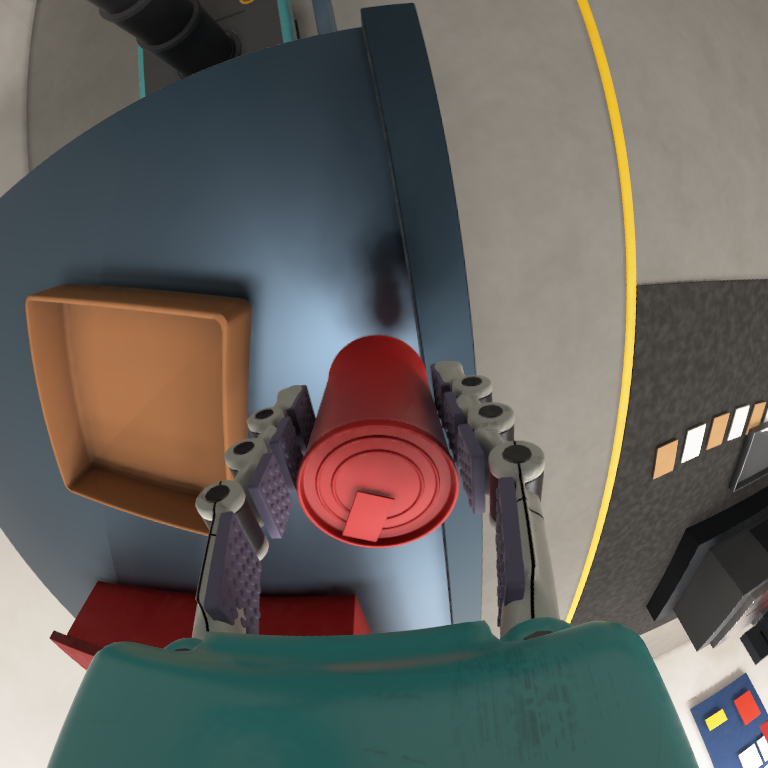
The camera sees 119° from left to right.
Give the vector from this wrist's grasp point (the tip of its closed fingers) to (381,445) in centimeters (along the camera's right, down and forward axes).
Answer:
(0.4, 0.8, -2.8)

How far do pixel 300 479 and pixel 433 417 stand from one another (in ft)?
0.18

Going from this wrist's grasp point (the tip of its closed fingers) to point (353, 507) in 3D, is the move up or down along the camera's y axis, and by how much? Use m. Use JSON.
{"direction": "down", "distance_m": 0.032}

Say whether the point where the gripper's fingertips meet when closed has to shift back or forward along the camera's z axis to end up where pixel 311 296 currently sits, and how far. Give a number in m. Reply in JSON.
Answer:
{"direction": "forward", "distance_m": 0.134}

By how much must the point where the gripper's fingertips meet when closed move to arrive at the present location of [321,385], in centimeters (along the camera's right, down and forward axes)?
(-4.8, -1.2, 16.4)

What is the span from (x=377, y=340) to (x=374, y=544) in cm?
10.6

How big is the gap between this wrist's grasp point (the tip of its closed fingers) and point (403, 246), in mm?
164

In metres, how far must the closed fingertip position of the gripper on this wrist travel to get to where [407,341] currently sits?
0.16

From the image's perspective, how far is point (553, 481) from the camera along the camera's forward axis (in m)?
1.49

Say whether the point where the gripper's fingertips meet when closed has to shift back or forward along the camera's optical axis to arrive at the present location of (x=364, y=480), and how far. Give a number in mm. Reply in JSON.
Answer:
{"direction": "back", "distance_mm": 22}

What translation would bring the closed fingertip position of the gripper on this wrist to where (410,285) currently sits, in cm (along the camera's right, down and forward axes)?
(2.5, -8.6, 11.8)

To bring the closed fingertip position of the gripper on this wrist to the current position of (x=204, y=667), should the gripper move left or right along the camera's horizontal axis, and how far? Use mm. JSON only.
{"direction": "left", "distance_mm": 19}

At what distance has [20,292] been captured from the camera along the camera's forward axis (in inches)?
10.37

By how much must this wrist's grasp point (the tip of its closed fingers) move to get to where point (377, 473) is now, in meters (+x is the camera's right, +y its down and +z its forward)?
(0.003, 0.018, -0.023)

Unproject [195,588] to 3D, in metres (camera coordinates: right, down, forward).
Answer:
(-0.277, 0.300, 0.438)

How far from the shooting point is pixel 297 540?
388 mm

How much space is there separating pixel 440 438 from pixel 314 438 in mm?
44

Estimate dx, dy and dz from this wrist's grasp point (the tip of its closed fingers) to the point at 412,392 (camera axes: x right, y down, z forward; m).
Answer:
(0.016, -0.009, -0.004)

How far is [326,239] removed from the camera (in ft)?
0.87

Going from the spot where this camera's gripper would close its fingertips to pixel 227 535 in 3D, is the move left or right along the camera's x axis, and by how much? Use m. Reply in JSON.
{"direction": "left", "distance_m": 0.033}
